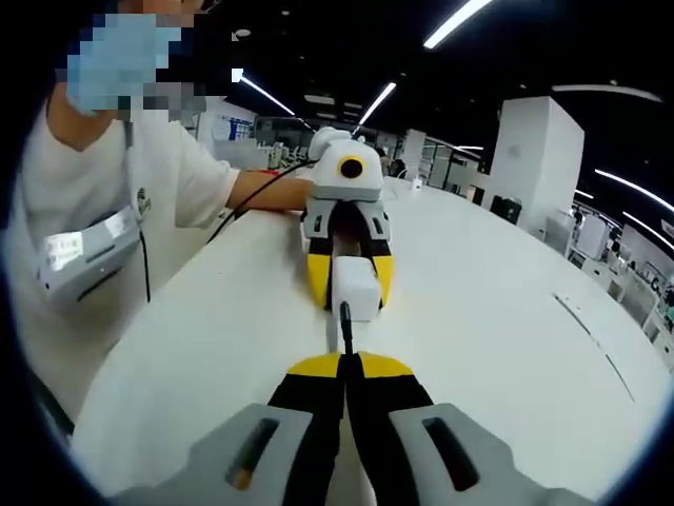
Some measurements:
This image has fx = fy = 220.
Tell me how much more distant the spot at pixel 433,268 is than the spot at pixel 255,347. Something like 16.8 cm.
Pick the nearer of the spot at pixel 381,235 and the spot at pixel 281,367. The spot at pixel 281,367, I think.
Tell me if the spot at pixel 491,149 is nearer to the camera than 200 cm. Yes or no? No.
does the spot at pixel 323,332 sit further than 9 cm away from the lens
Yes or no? Yes.
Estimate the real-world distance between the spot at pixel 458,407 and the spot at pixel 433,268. About 21.4 cm apart.
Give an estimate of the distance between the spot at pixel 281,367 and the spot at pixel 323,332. Looks like 4.5 cm.
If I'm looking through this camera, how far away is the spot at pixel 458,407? It's about 11.1 cm away.
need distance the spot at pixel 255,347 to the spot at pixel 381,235 It's about 15.7 cm.
